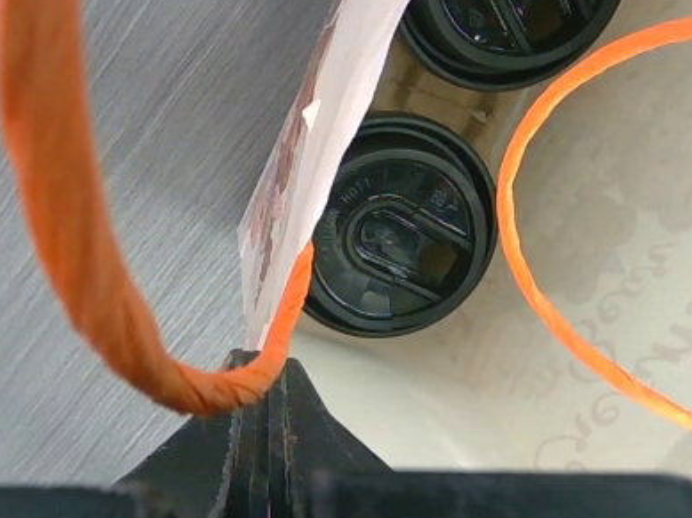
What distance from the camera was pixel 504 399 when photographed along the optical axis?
0.285 meters

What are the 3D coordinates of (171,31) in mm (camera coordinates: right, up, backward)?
(-88, 115, -347)

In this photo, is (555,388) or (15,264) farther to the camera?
(15,264)

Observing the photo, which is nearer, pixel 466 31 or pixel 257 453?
pixel 257 453

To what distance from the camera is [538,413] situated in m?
0.264

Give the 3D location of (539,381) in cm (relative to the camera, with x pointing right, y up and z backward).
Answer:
(7.3, -4.7, -27.1)

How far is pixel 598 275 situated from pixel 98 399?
0.282 metres

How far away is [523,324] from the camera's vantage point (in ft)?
0.968

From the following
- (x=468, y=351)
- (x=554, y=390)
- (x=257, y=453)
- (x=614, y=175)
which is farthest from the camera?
(x=468, y=351)

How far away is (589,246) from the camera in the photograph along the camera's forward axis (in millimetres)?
281

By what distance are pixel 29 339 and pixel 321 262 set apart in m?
0.214

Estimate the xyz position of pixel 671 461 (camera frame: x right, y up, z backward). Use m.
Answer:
(0.093, -0.058, -0.207)

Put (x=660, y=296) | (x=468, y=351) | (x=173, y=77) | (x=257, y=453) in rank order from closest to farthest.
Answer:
1. (x=257, y=453)
2. (x=660, y=296)
3. (x=468, y=351)
4. (x=173, y=77)

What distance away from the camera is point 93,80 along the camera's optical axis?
1.139 feet

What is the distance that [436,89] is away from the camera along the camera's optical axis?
329mm

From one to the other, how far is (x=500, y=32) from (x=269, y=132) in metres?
0.159

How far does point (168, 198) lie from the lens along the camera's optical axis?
0.371 metres

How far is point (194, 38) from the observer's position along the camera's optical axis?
0.351 m

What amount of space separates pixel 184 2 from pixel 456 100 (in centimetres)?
14.3

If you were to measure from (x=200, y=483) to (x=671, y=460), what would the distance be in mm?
173

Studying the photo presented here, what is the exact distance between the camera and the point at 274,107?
368 mm

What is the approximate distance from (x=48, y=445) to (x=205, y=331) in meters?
0.119

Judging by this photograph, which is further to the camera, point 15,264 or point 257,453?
point 15,264
